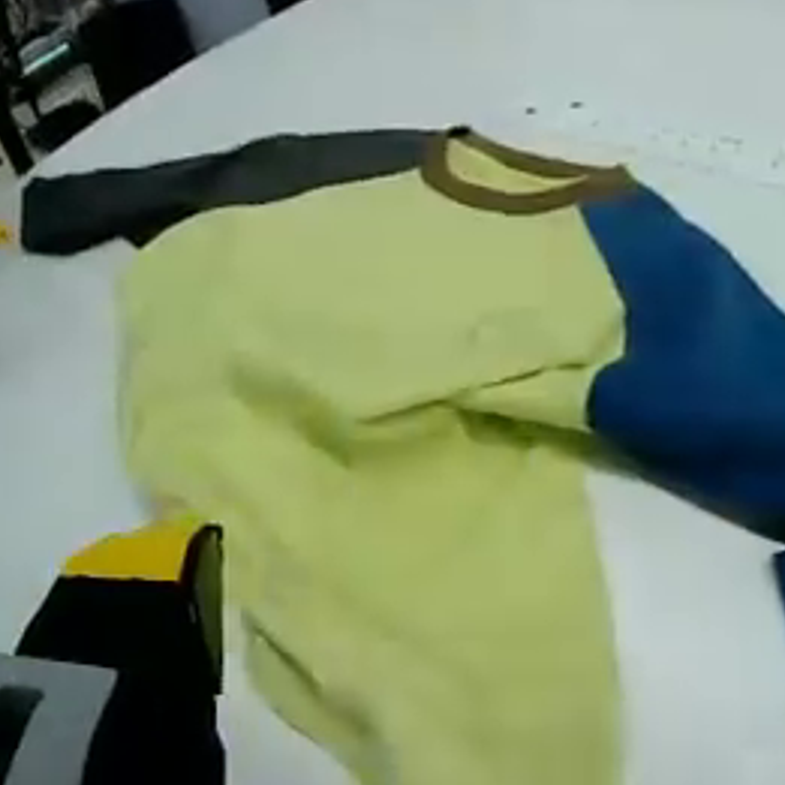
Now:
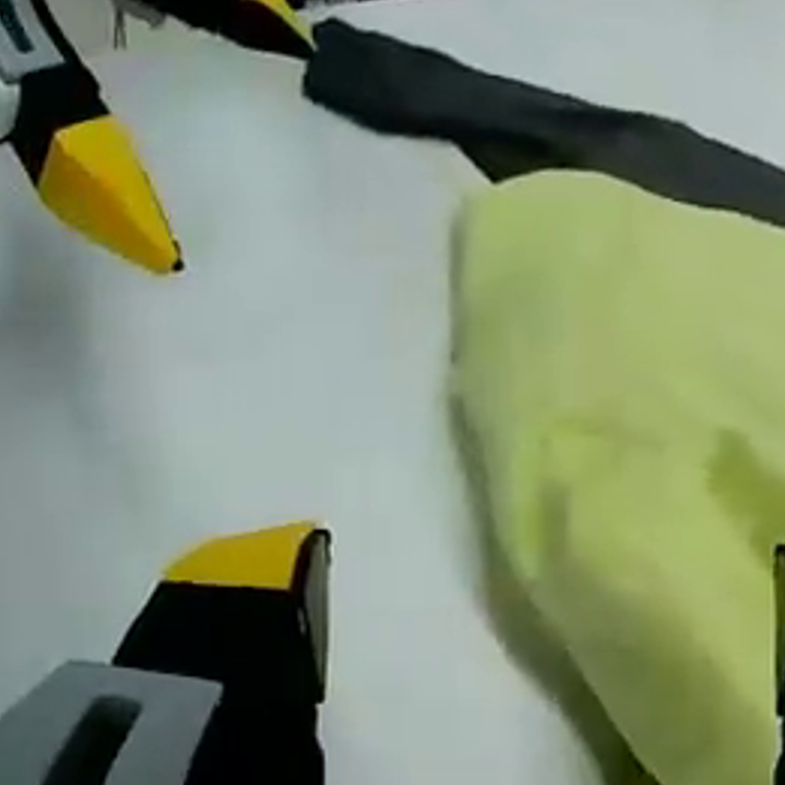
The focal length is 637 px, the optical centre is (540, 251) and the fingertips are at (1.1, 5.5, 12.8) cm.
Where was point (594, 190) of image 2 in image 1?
[197, 226]
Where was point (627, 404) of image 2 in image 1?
[227, 386]
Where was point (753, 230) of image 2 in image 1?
[332, 195]
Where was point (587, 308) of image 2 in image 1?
[180, 318]
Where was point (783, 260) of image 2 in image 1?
[358, 208]
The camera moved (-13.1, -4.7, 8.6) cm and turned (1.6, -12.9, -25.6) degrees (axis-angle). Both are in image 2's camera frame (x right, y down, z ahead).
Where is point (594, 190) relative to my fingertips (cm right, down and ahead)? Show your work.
Same point in image 1: (197, 226)
Lens distortion: too large to triangulate
Depth ≈ 30.2 cm
Right of the camera = (x − centre x) × depth / focal length = (594 − 540) × 30.2 / 637 = 2.6 cm
Down from the camera = (y − centre y) × depth / focal length = (190 − 251) × 30.2 / 637 = -2.9 cm
From the fingertips = (right, down, depth) − fingertips = (2.6, -2.9, 30.2) − (1.1, 5.5, 12.8) = (1.5, -8.4, 17.4) cm
If I closed now, would that point be between the fingertips? no
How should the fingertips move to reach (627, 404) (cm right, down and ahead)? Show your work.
Same point in image 1: (227, 386)
Lens distortion: too large to triangulate
Depth ≈ 18.4 cm
Right of the camera ≈ 2.6 cm
Down from the camera ≈ 4.6 cm
From the fingertips = (right, down, depth) − fingertips = (2.6, 4.6, 18.4) − (1.1, 5.5, 12.8) = (1.5, -0.9, 5.6) cm
If I closed now, would that point be between the fingertips? no
